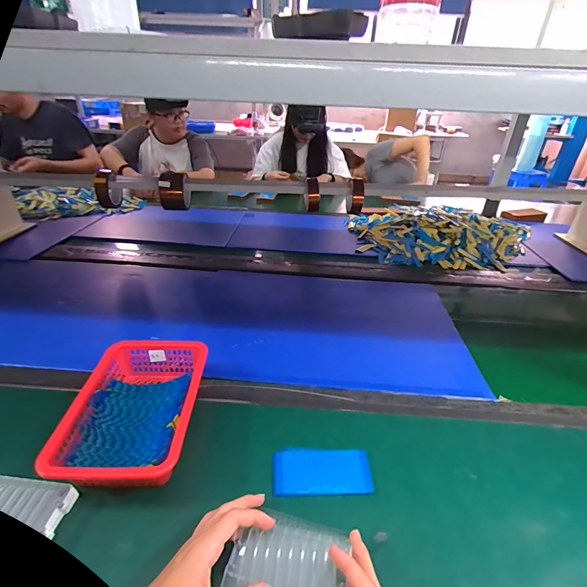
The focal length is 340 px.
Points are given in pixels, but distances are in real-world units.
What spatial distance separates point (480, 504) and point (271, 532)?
25.7cm

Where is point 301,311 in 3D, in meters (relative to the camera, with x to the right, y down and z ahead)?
(0.019, 0.040, 0.771)

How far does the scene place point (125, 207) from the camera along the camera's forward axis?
3.607ft

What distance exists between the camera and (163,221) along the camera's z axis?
1.090 m

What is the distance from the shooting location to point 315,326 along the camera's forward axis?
716mm

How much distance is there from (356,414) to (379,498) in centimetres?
12.3

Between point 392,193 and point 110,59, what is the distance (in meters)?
1.168

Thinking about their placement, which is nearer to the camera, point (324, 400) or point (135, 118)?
point (324, 400)

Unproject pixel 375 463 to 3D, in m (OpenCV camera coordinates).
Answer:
(0.109, 0.225, 0.452)

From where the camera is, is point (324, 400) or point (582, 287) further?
point (582, 287)

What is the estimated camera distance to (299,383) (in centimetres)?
57.2

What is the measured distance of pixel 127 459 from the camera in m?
0.387

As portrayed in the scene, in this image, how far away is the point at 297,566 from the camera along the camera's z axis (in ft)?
1.117

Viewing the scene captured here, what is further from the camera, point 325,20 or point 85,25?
point 85,25

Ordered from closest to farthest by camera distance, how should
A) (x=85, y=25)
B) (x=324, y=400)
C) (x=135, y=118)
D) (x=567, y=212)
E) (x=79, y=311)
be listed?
(x=324, y=400), (x=79, y=311), (x=85, y=25), (x=567, y=212), (x=135, y=118)

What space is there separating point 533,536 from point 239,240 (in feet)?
3.048

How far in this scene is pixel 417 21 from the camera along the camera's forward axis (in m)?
0.361

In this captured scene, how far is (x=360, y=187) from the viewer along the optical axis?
93.6 centimetres

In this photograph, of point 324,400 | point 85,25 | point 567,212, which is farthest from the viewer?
point 567,212

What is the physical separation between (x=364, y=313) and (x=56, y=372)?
1.936ft

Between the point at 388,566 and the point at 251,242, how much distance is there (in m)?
0.879

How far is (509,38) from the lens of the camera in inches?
42.51

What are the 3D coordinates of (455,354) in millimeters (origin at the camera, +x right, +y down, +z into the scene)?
(308, 116, 649)
